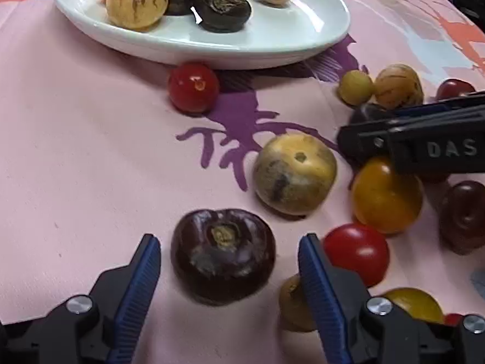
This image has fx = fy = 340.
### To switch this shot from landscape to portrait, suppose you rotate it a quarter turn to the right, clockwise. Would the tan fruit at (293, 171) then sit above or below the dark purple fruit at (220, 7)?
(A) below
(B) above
(A)

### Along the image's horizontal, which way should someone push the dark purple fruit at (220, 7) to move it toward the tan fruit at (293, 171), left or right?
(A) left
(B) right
(B)

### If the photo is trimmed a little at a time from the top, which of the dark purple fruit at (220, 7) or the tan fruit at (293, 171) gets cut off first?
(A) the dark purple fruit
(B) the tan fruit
(A)

